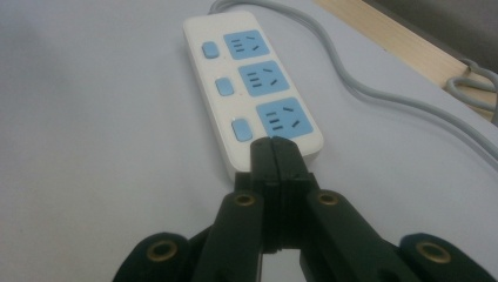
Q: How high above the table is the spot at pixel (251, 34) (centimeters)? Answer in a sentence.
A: The spot at pixel (251, 34) is 3.0cm above the table.
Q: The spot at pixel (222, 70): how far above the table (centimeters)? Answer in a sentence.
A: Measured up from the table, the spot at pixel (222, 70) is at 2.9cm.
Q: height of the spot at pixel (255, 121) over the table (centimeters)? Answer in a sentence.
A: Measured up from the table, the spot at pixel (255, 121) is at 3.0cm.
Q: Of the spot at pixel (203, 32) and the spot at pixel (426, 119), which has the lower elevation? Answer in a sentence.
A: The one that's lower is the spot at pixel (426, 119).
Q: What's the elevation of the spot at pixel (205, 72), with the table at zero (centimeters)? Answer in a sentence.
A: Measured up from the table, the spot at pixel (205, 72) is at 2.8cm.
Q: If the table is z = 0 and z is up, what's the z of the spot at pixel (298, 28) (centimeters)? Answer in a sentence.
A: Measured up from the table, the spot at pixel (298, 28) is at 0.0cm.
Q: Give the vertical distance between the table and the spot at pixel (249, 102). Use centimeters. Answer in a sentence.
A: Relative to the table, the height of the spot at pixel (249, 102) is 3.0cm.
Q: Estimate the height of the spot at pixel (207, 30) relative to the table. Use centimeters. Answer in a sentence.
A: The spot at pixel (207, 30) is 2.8cm above the table.
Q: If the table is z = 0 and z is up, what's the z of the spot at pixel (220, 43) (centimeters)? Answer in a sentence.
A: Measured up from the table, the spot at pixel (220, 43) is at 2.9cm.
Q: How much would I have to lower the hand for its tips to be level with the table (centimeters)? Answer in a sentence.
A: The tool tip's height over the table is 8.4cm.
